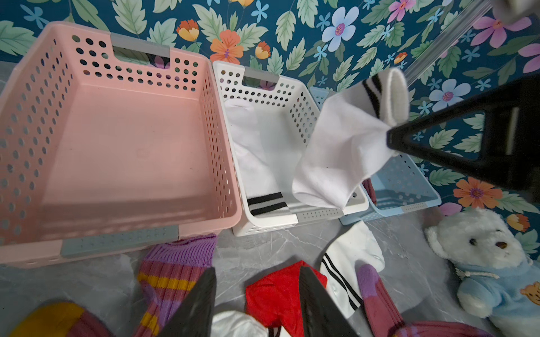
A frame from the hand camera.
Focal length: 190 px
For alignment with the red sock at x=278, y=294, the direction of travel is right.
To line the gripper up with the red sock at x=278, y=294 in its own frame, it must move 6.0 inches down.
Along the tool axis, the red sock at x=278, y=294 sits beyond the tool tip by 3.3 inches.
